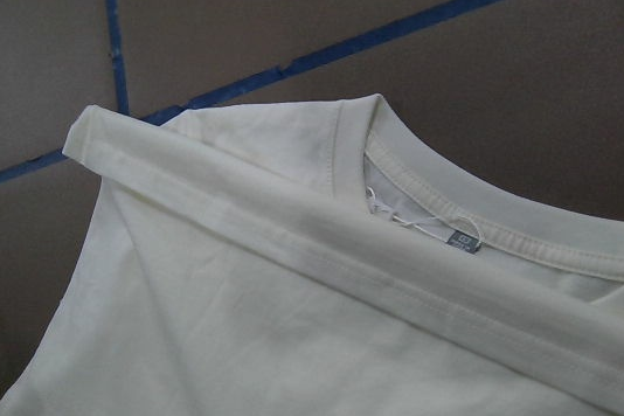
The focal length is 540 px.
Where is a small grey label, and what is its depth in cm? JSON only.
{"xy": [459, 240], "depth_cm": 28.5}
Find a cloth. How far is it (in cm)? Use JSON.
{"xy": [275, 372], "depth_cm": 32.3}
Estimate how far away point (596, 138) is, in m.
0.261
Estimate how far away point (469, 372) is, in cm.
27.8
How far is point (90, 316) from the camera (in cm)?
38.5
